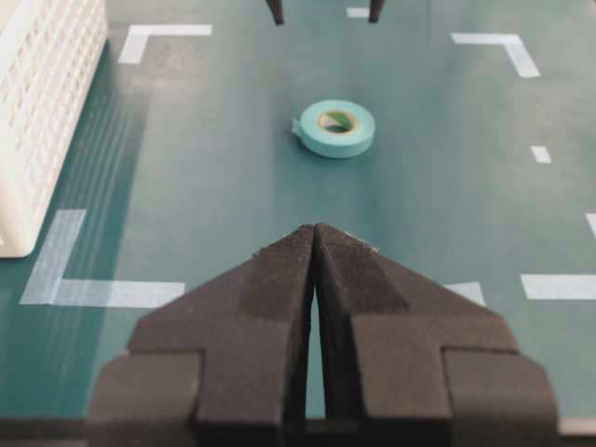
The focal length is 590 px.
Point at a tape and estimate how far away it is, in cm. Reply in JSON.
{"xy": [333, 128], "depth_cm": 44.0}
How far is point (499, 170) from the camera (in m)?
0.41
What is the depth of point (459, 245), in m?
0.36
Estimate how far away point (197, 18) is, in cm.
55.0
